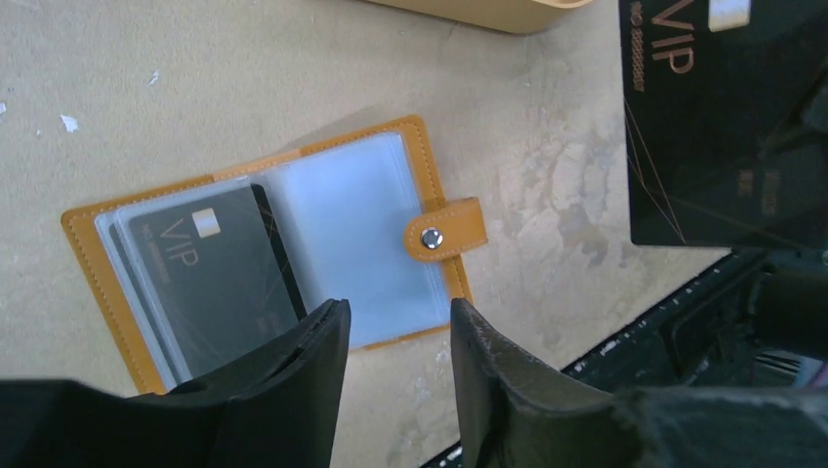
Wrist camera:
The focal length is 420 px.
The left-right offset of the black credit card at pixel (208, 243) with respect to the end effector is 8.2 cm left.
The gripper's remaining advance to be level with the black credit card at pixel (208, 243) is 3.6 cm.
